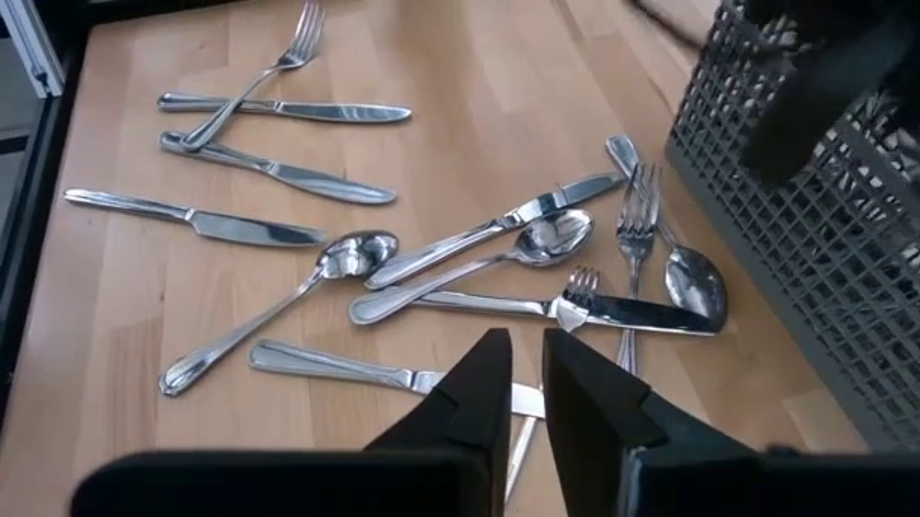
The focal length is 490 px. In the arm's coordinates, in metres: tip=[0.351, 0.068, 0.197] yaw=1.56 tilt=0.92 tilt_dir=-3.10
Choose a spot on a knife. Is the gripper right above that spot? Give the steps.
Knife: at (340, 365)
Where the gripper would land: (526, 488)
Offset right in the image: about -0.115 m
Offset up in the image: about 0.072 m
Image right, in the arm's axes = (cos(yaw), sin(yaw)) = (cos(1.56), sin(1.56)) = (0.011, 1.000)
Image up, in the arm's axes = (-sin(yaw), cos(yaw)) = (-1.000, 0.011)
Move = offset right * image right + offset up * image up = -0.115 * (0.011, 1.000) + 0.072 * (-1.000, 0.011) = (-0.073, -0.114) m
Target = tip + move = (0.351, 0.068) + (-0.073, -0.114) = (0.278, -0.046) m
Distance to move = sqrt((-0.073)^2 + (-0.114)^2) = 0.135 m
Lined up (within 0.02 m)? 0.135 >= 0.02, so no
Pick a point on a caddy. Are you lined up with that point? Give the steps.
Caddy: at (801, 227)
Where the gripper would land: (526, 488)
Offset right in the image: about 0.168 m
Offset up in the image: about 0.132 m
Image right, in the arm's axes = (cos(yaw), sin(yaw)) = (cos(1.56), sin(1.56)) = (0.011, 1.000)
Image up, in the arm's axes = (-sin(yaw), cos(yaw)) = (-1.000, 0.011)
Move = offset right * image right + offset up * image up = 0.168 * (0.011, 1.000) + 0.132 * (-1.000, 0.011) = (-0.130, 0.169) m
Target = tip + move = (0.351, 0.068) + (-0.130, 0.169) = (0.221, 0.237) m
Distance to move = sqrt((-0.130)^2 + 0.169^2) = 0.213 m
Lined up (within 0.02 m)? 0.213 >= 0.02, so no
